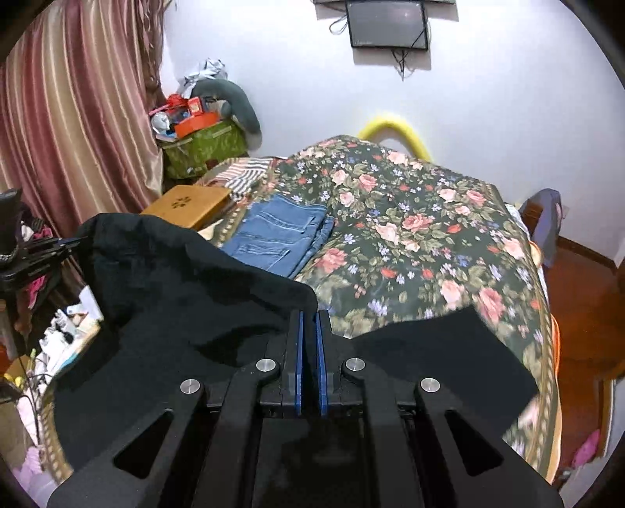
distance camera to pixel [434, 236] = 39.8 cm
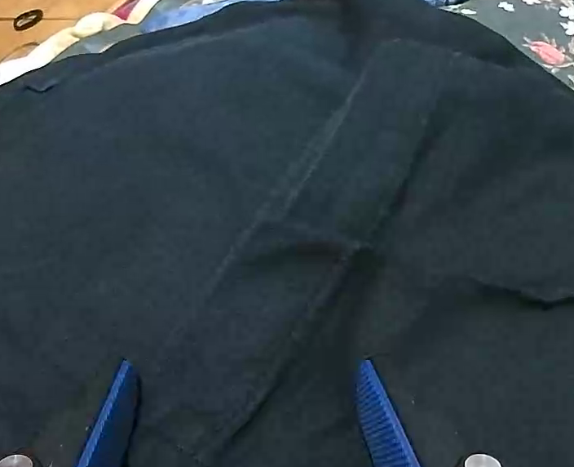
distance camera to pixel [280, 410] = 10.9 cm
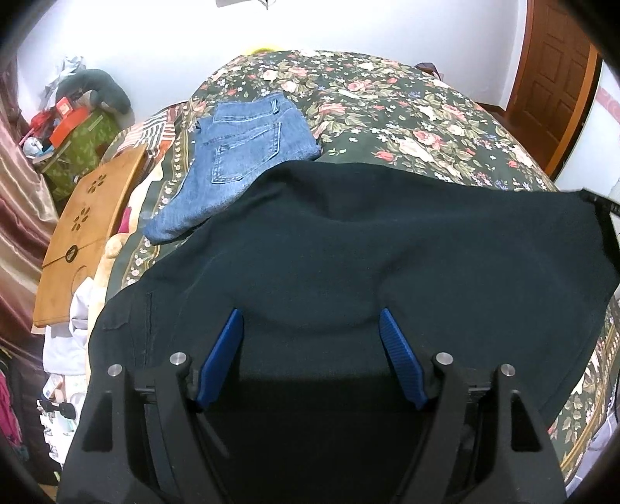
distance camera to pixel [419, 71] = 45.2 cm
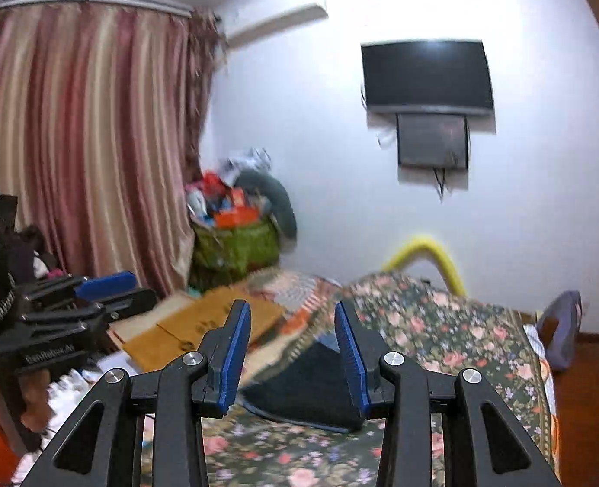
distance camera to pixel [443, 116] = 114.4 cm
